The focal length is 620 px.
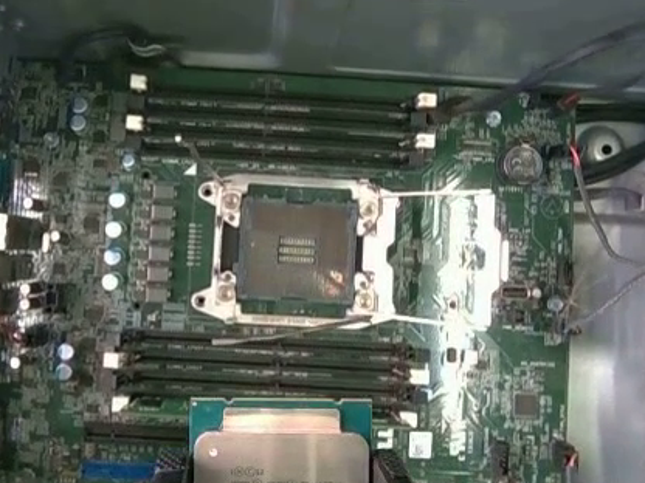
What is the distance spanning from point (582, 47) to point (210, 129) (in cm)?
17.1

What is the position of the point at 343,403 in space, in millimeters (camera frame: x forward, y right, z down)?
(155, 5, 40)

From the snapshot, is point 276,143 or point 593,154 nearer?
point 276,143

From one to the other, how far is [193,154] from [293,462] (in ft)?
0.65

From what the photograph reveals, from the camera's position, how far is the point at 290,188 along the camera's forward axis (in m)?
0.31

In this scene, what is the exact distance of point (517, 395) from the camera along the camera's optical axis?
326mm

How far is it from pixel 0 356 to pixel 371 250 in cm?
19.3

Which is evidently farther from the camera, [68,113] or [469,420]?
[469,420]

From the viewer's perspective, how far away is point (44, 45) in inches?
11.02

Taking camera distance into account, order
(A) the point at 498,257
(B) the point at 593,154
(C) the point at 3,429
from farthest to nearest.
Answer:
(B) the point at 593,154 > (C) the point at 3,429 > (A) the point at 498,257

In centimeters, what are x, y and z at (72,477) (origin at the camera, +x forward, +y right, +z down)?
(28.8, -12.1, 11.4)

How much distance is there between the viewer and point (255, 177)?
31.1 centimetres

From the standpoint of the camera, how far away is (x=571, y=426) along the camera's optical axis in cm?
34.6

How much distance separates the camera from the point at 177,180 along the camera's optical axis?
0.31 meters

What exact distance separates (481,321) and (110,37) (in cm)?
20.7

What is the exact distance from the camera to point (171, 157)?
1.003ft

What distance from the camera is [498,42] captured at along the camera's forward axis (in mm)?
265

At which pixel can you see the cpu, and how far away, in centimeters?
(278, 477), 14.4 centimeters
